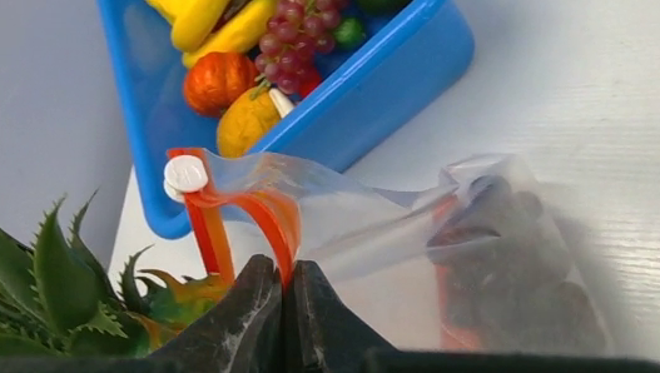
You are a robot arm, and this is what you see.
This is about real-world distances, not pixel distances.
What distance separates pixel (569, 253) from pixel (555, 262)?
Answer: 1.6 cm
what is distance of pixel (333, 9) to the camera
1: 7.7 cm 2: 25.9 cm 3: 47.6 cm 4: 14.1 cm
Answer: 3
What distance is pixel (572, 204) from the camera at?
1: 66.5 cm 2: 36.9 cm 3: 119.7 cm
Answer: 2
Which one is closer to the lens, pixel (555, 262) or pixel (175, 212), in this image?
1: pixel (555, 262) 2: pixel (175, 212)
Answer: 1
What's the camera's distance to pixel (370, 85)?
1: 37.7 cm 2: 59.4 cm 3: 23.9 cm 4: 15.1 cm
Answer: 1
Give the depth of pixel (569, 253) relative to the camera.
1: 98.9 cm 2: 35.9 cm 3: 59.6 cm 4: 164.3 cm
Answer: 2
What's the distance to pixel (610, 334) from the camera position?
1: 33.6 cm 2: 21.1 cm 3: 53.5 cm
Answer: 1
